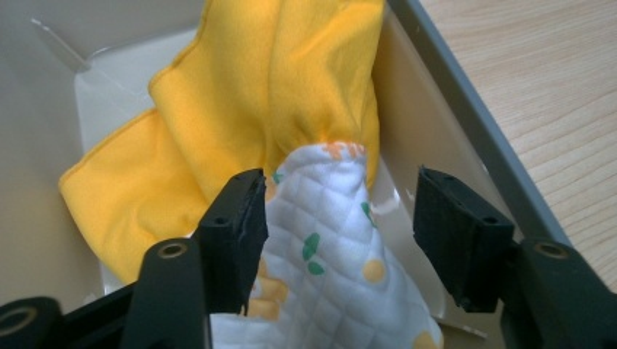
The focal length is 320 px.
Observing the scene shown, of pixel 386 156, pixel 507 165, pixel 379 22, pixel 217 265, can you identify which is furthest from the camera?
pixel 386 156

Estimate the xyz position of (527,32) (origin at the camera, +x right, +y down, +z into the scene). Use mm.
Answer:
(163, -106, 233)

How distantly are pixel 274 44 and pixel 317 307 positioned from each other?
0.091 m

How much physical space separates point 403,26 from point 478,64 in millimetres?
122

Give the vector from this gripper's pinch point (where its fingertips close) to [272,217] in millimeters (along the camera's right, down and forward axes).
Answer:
(-23, 9, 9)

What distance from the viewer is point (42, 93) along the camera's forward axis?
181mm

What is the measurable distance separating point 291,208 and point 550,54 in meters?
0.235

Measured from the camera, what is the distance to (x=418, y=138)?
14.6 cm

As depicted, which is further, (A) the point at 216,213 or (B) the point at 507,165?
(B) the point at 507,165

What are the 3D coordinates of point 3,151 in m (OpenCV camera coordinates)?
(-0.138, -0.010, 0.142)

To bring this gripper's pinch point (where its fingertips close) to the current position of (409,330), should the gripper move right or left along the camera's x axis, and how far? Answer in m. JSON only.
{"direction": "right", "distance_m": 0.021}

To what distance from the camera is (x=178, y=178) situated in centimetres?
15.1

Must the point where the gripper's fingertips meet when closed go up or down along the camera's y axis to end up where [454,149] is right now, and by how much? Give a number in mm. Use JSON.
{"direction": "up", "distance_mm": 18}

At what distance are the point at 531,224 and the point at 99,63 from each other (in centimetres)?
26.5

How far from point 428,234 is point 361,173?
0.027 m

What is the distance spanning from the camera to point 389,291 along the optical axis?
0.096 m

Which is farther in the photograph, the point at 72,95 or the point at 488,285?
the point at 72,95

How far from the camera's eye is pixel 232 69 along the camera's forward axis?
4.77 inches

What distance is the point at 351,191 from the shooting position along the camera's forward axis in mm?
99

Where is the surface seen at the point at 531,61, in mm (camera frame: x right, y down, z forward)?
(160, -81, 224)

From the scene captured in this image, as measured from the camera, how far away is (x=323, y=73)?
0.336 ft

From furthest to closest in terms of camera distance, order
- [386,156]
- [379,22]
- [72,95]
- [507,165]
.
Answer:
[72,95], [386,156], [379,22], [507,165]

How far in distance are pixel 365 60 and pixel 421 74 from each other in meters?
0.027

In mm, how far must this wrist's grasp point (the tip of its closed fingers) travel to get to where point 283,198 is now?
20

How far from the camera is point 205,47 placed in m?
0.137

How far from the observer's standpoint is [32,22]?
0.181 meters
